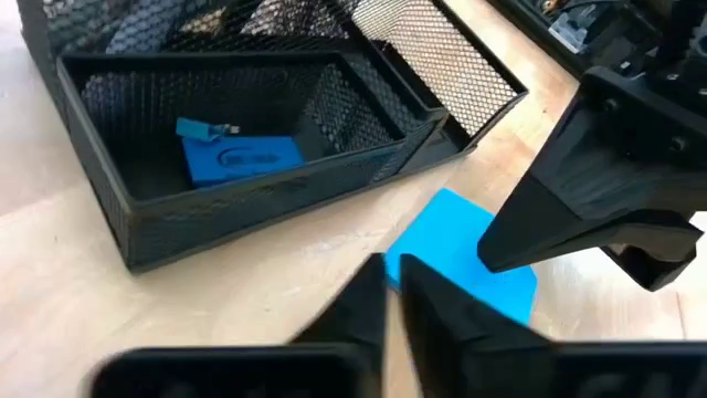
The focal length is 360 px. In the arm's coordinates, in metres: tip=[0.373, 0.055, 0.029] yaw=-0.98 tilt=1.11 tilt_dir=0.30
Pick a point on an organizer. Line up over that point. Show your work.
Organizer: pixel (295, 94)
Going straight down, the gripper lands at: (336, 306)
Offset right in the picture ~ -0.034 m
Offset up in the picture ~ 0.086 m
Picture right, in the arm's axes = (cos(yaw), sin(yaw)) = (cos(-0.98), sin(-0.98)) = (0.557, -0.830)
Picture up, in the arm's axes = (-sin(yaw), cos(yaw)) = (0.830, 0.557)
Move = offset right * picture right + offset up * picture up = -0.034 * (0.557, -0.830) + 0.086 * (0.830, 0.557) = (0.052, 0.076) m
Goal = tip + move = (0.373, 0.055) + (0.052, 0.076) = (0.425, 0.131) m
Length of the move = sqrt(0.052**2 + 0.076**2) = 0.092 m
Lined up before moving (within 0.02 m)? 0.092 >= 0.02, so no
